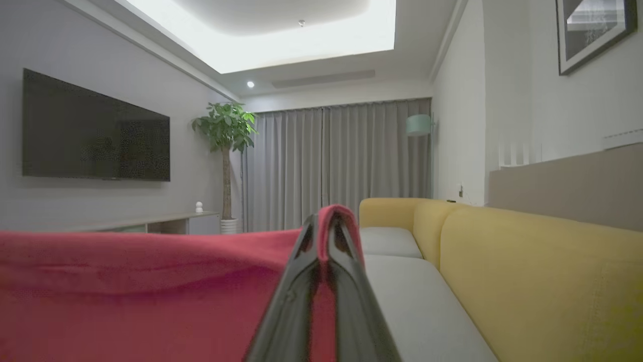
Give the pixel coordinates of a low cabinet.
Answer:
(166, 221)

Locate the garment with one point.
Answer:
[150, 281]

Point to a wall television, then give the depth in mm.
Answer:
(96,136), 1953 mm

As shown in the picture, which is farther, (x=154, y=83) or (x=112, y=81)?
(x=154, y=83)

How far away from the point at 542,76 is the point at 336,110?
262.3 cm

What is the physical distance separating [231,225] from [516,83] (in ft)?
10.588

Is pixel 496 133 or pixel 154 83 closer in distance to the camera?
pixel 496 133

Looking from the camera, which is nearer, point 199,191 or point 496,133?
point 496,133

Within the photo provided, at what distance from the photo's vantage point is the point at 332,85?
366.3cm

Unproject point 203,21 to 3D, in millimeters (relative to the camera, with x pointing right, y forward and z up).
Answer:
(-1199, 2457, 1832)

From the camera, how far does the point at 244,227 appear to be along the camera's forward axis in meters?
4.001

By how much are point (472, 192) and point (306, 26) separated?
2309 millimetres

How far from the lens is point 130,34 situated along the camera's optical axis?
226.0cm

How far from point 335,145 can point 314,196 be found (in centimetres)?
82.7

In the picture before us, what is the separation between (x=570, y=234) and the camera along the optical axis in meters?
0.522

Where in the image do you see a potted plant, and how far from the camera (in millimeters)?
(226,130), 3195 millimeters

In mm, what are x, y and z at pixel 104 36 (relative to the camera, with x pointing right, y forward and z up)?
(-1915, 2079, 1465)

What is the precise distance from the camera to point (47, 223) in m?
1.725

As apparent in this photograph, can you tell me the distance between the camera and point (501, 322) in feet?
2.166

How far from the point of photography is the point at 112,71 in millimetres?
2159

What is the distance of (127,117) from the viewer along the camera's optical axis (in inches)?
86.63
